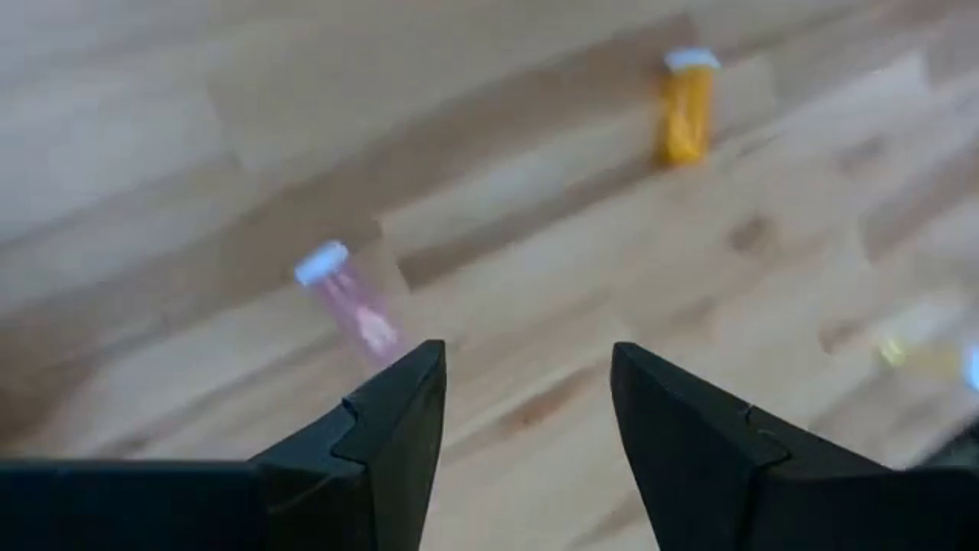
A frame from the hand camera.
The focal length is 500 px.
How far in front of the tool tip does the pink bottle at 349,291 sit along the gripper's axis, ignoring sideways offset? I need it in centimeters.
14.3cm
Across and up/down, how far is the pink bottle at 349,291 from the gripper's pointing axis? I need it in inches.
left by 3.4in / down by 1.5in
